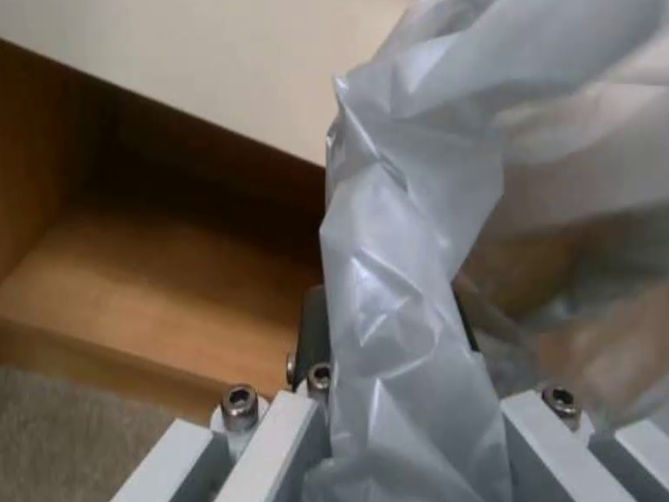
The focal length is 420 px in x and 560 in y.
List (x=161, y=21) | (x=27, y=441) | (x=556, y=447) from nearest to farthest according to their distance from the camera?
(x=556, y=447) < (x=161, y=21) < (x=27, y=441)

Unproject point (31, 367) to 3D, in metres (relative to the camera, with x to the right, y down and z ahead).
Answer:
(-0.324, 0.093, 0.444)

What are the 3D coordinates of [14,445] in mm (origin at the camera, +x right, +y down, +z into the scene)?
(-312, 142, 402)

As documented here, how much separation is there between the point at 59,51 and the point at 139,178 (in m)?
0.329

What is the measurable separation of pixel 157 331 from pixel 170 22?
0.873ft

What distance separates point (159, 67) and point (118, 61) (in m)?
0.028

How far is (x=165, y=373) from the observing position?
43.7cm

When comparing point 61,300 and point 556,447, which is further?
point 61,300

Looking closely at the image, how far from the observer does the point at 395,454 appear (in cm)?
8.1

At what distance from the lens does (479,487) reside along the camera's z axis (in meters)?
0.082

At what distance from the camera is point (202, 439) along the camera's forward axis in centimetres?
8.5

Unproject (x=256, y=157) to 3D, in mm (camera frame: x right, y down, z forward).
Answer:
(-119, -106, 651)

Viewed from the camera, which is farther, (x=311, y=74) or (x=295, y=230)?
(x=295, y=230)

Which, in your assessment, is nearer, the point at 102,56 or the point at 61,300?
the point at 102,56

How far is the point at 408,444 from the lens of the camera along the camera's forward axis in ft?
0.269

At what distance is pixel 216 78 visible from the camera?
0.944ft

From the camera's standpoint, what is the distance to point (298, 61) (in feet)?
0.923

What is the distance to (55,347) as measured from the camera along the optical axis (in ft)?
1.399

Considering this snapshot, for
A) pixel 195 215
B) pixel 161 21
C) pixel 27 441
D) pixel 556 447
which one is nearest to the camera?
pixel 556 447

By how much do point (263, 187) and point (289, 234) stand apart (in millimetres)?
77

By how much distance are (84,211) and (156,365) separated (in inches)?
7.92

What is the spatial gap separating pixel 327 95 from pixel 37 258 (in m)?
0.372

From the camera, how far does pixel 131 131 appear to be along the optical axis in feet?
2.069
